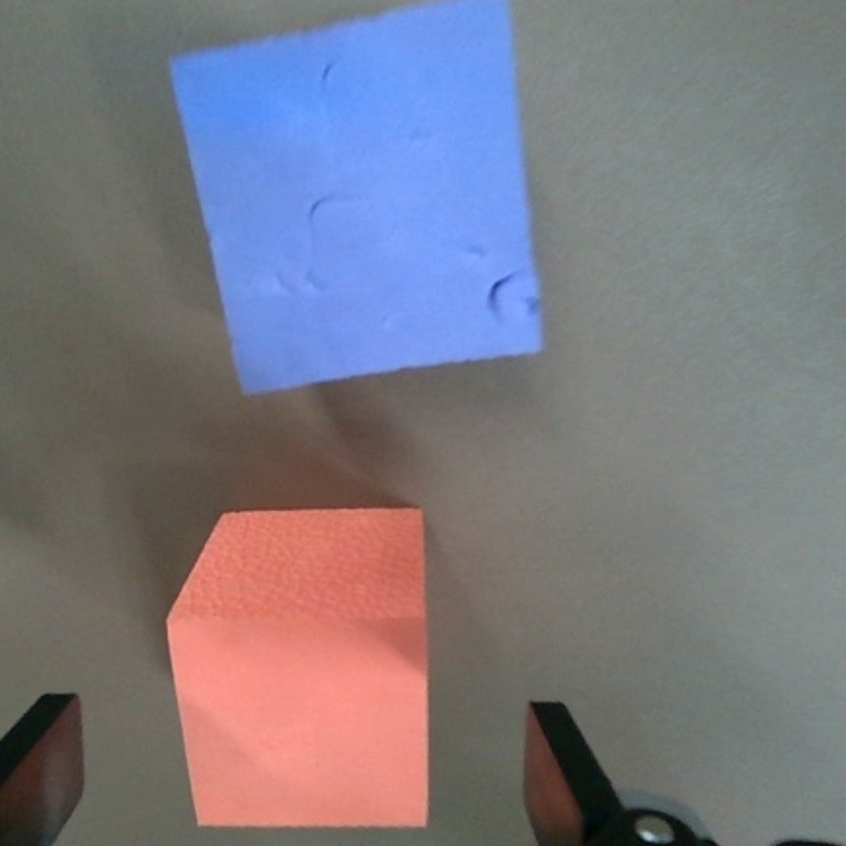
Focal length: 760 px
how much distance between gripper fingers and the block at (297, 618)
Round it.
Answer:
0.03 metres
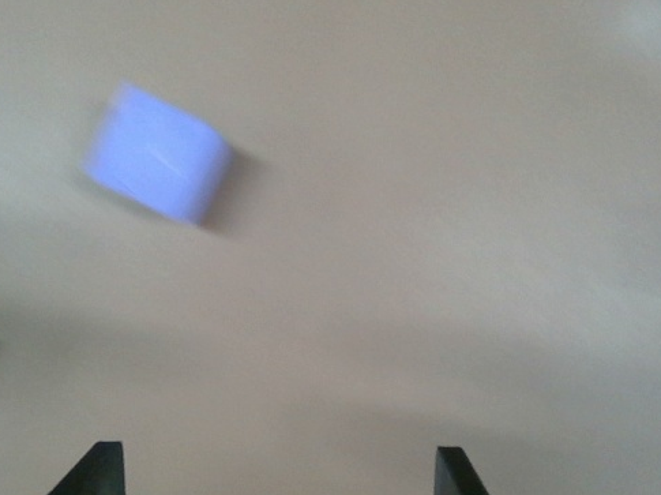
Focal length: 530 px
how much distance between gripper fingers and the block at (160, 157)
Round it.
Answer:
0.21 metres
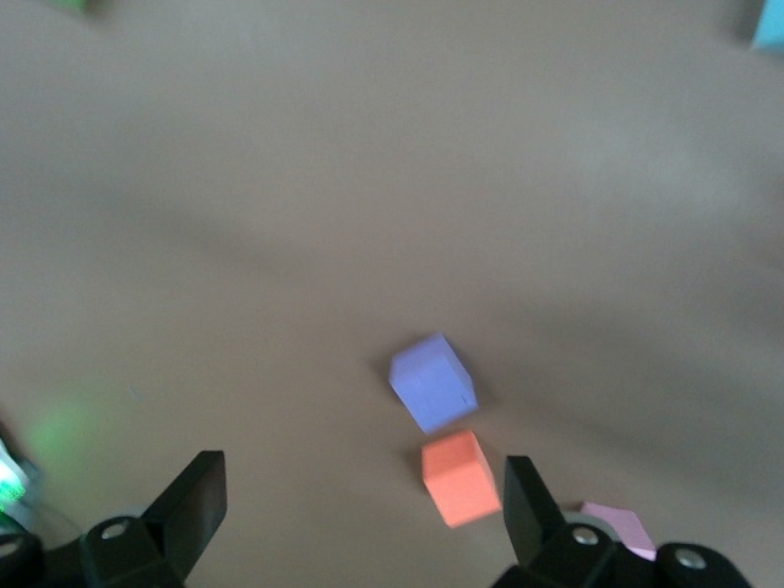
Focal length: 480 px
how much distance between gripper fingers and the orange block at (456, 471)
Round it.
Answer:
0.32 metres
